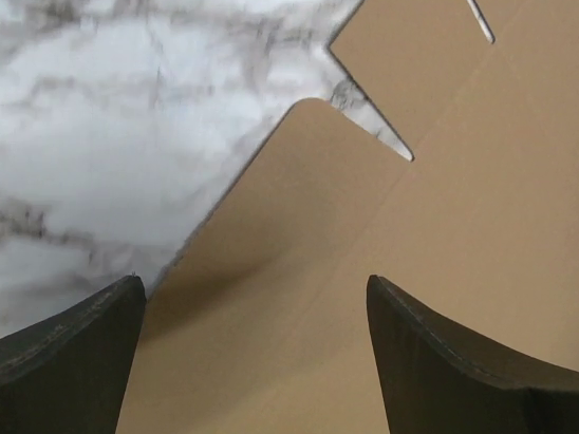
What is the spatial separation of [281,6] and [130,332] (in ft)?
0.362

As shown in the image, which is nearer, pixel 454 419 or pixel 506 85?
pixel 454 419

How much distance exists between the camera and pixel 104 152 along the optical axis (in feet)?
0.435

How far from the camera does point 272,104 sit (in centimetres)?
15.3

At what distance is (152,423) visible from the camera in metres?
0.169

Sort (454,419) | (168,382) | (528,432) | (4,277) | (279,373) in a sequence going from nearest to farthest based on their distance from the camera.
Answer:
(528,432) < (454,419) < (4,277) < (168,382) < (279,373)

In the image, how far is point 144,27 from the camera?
0.420 ft

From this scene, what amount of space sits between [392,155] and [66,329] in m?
0.134

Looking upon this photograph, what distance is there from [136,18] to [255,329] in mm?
116

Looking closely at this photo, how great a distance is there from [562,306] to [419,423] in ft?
0.771

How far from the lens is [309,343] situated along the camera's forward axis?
194mm

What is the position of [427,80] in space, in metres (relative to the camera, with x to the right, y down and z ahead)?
(0.053, -0.053, 0.181)

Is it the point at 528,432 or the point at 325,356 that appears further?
the point at 325,356

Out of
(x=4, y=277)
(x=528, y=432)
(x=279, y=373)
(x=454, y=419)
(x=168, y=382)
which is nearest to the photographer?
(x=528, y=432)

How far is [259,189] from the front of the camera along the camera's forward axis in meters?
0.160

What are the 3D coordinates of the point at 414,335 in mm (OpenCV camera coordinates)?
(27, 26, 99)

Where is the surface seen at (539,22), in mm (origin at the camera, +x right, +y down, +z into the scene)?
(107, -83, 200)

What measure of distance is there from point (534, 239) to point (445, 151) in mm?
91

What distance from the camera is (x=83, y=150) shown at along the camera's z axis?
13.0 cm

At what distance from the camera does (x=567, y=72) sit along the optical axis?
0.218 m

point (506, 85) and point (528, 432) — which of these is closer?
point (528, 432)

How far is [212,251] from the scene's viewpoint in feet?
0.522

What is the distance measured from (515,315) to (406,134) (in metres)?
0.143
